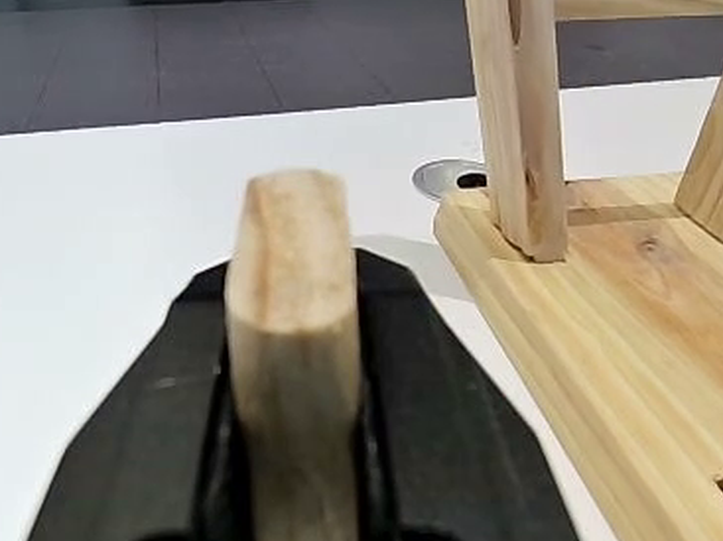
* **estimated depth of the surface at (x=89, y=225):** 32 cm
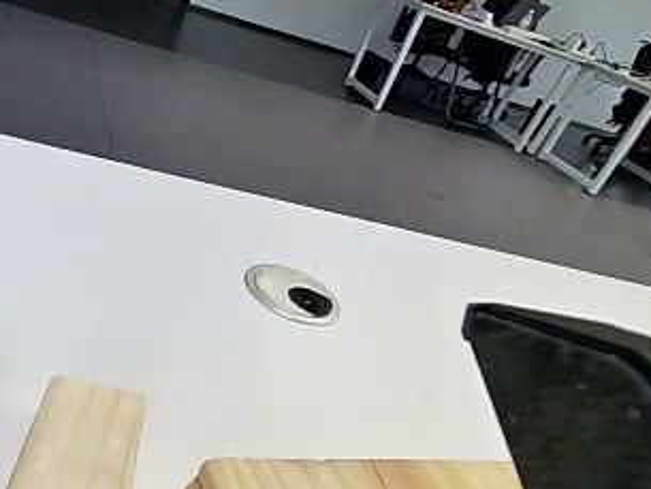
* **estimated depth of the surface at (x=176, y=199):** 46 cm
